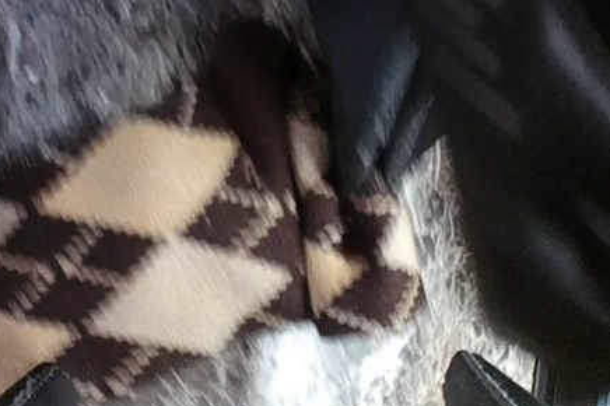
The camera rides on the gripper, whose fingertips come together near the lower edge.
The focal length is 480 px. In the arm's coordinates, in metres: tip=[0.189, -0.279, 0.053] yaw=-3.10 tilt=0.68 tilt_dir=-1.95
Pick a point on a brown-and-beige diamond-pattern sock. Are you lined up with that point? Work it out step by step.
Brown-and-beige diamond-pattern sock: pixel (192, 228)
Going straight down, the gripper lands at: (216, 348)
Offset right in the picture ≈ -0.007 m
Offset up in the picture ≈ 0.035 m
Picture right, in the arm's axes = (cos(yaw), sin(yaw)) = (cos(-3.10), sin(-3.10)) = (-0.999, -0.042)
Picture up, in the arm's axes = (-sin(yaw), cos(yaw)) = (0.042, -0.999)
Move = offset right × picture right + offset up × picture up = -0.007 × (-0.999, -0.042) + 0.035 × (0.042, -0.999) = (0.008, -0.035) m
New position = tip + move = (0.189, -0.279) + (0.008, -0.035) = (0.197, -0.314) m
Length of the move = √(0.008² + (-0.035)²) = 0.036 m
Lined up (within 0.02 m)? 0.036 ≥ 0.02, so no
